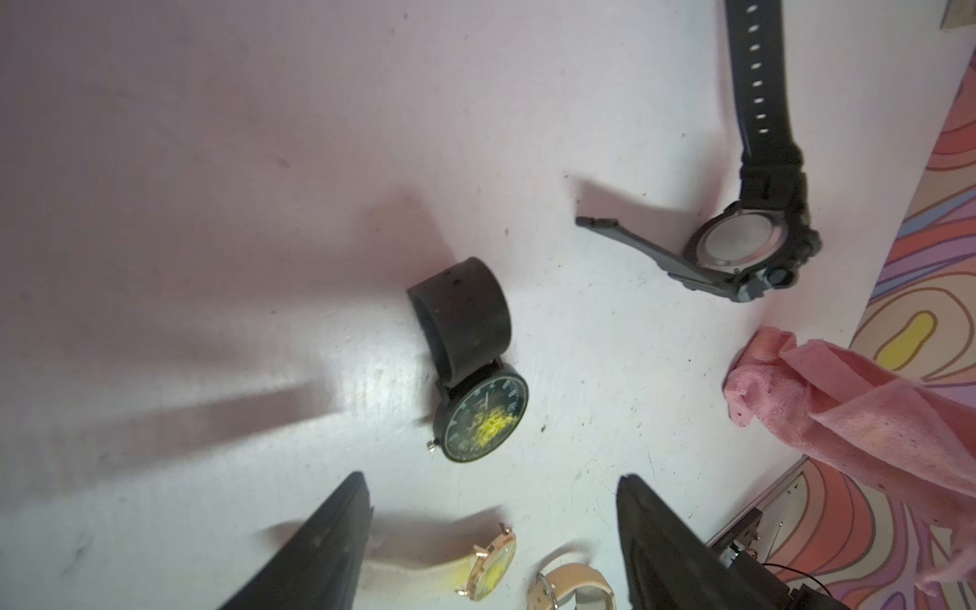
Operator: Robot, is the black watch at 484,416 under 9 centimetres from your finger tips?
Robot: yes
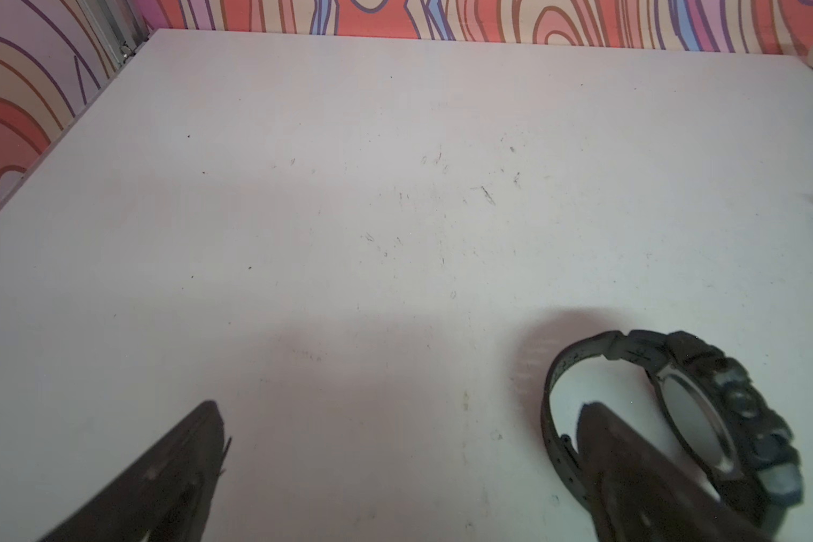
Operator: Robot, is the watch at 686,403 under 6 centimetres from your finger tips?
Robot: no
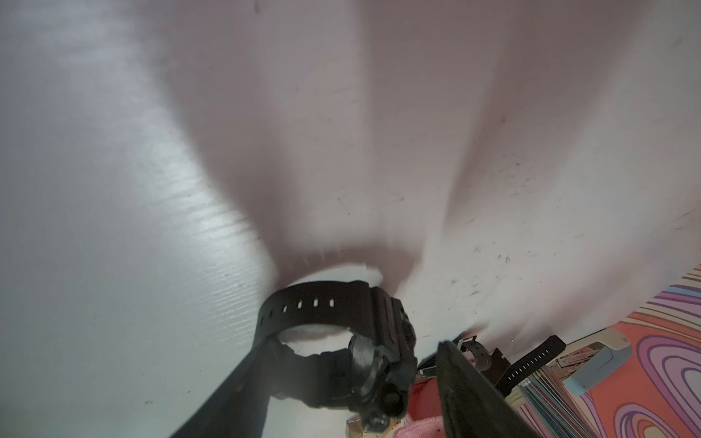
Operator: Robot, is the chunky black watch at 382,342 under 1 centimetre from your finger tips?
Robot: no
